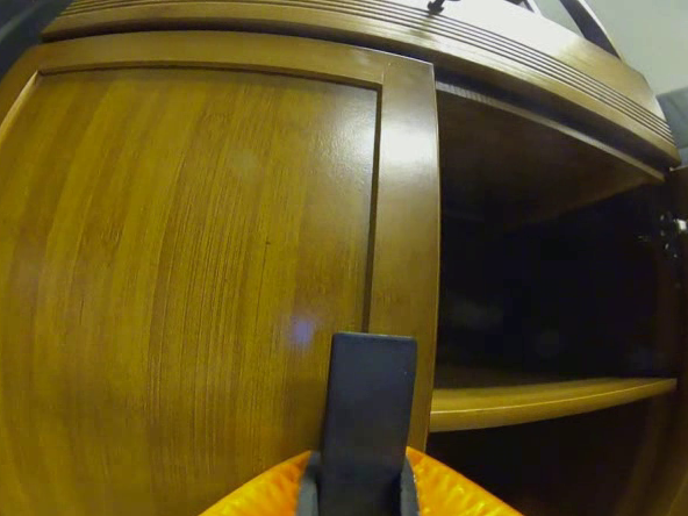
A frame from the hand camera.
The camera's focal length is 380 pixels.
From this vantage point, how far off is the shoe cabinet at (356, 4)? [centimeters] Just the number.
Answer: 20.0
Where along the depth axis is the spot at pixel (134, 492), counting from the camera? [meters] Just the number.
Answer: 0.119
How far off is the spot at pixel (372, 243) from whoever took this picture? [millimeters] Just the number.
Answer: 169
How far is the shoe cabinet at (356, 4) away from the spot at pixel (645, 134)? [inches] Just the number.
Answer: 11.3
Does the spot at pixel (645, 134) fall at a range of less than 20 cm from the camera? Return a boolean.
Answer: false
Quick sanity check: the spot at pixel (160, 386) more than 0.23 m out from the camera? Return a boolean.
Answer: false
